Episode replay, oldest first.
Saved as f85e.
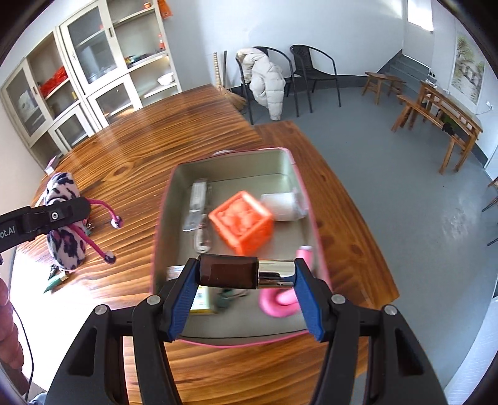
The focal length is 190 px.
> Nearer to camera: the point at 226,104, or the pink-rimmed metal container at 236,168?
The pink-rimmed metal container at 236,168
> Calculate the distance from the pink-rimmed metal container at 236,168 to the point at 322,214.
42.1 centimeters
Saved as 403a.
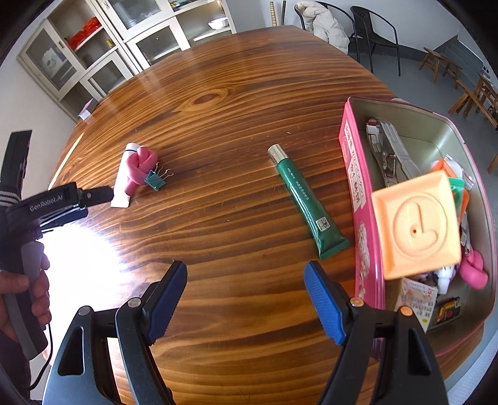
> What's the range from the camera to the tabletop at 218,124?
25.1 centimeters
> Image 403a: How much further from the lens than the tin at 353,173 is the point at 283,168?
2.5 centimeters
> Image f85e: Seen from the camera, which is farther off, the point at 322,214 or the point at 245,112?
The point at 245,112
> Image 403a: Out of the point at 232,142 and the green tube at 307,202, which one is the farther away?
The point at 232,142
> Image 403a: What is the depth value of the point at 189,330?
15.8 centimeters
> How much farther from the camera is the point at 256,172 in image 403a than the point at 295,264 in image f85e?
10.0 centimeters
